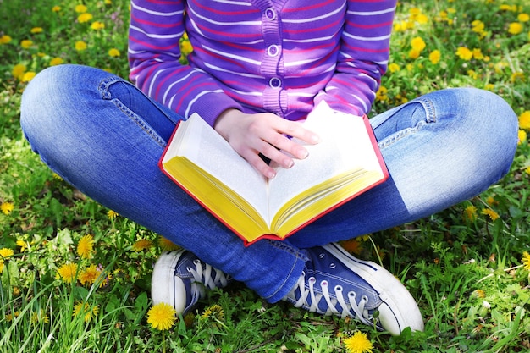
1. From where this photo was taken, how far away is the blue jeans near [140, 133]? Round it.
40 inches
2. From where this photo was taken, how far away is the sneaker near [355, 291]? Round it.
43 inches
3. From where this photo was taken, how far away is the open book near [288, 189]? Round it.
39 inches
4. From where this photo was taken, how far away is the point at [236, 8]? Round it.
43 inches
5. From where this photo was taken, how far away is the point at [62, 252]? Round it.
47 inches
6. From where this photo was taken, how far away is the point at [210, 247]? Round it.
42 inches
